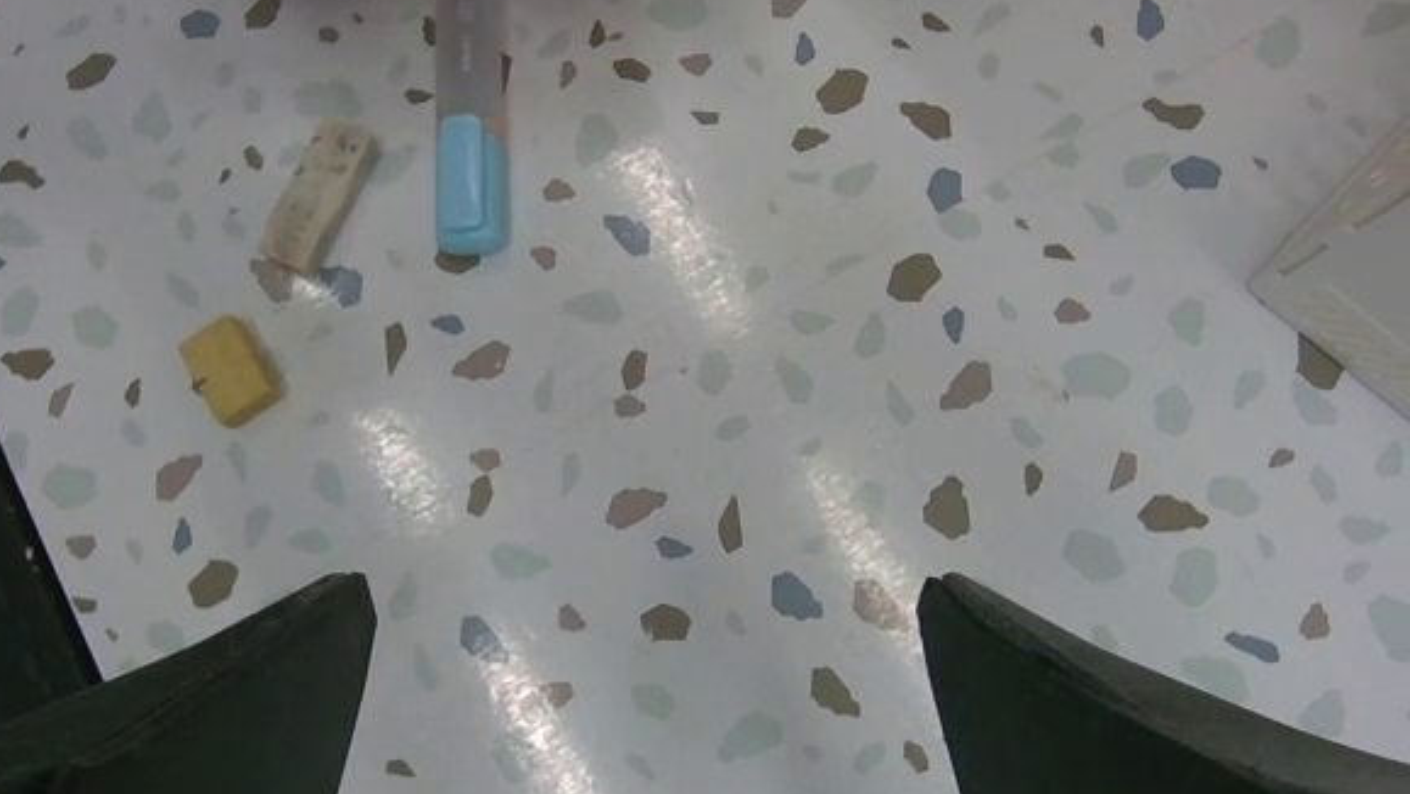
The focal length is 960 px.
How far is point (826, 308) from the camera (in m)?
0.320
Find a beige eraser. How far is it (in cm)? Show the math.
Position in the image: (303, 225)
Edge pixels: (283, 263), (356, 125)
Span in the image = √((356 − 283)² + (263 − 125)²) = 156 px
Physical span ≈ 5.5 cm
Depth = focal length × physical span ÷ span in the image = 960 × 5.5 ÷ 156 = 33.8 cm
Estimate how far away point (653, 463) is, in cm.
31.8
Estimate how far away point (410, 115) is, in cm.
34.4
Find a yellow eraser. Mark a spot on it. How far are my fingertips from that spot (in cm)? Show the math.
Where the fingertips would meet: at (640, 598), depth ≈ 14.9 cm
Yellow eraser: at (227, 364), depth ≈ 32.5 cm
Forward = object depth − fingertip depth = 32.5 − 14.9 = 17.6 cm
Right of the fingertips ≈ -14.2 cm
Down from the fingertips ≈ -5.8 cm
Straight-line distance = √(forward² + right² + down²) = √(17.6² + (-14.2)² + (-5.8)²) = 23.3 cm
